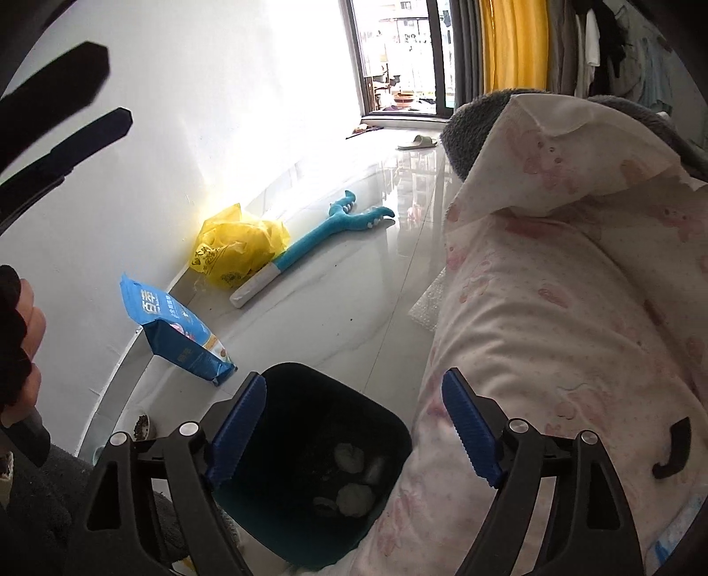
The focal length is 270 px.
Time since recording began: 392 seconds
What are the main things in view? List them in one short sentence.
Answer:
There is a dark bin, a blue packet, a yellow plastic bag, a teal stick-like item with a forked end, a bed with pink-patterned bedding, curtains and a slipper.
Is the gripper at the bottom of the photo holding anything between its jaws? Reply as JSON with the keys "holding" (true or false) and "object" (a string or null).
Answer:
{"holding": false, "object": null}
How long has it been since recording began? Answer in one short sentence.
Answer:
It has been 392 seconds since recording began.
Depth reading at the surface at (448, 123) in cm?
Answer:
Approx. 24.8 centimeters
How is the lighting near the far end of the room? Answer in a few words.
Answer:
Very bright, overexposed daylight
